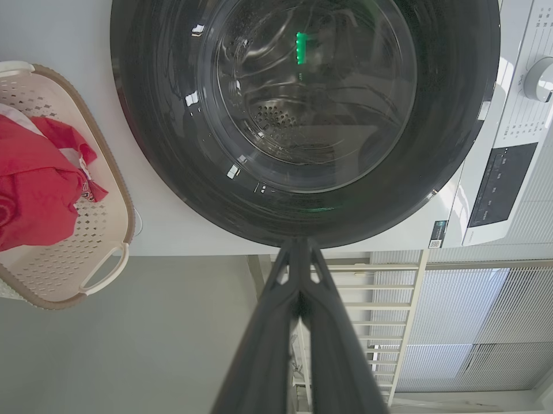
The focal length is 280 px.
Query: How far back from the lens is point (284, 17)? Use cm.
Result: It's 37.3 cm away.
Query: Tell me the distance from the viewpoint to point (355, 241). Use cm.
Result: I'd say 49.1 cm.
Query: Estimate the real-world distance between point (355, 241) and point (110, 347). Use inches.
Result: roughly 24.3 in
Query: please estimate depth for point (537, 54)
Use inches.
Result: Looks like 13.3 in.
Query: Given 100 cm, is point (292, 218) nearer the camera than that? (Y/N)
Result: Y
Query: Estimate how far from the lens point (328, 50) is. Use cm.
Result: 39.4 cm or so.
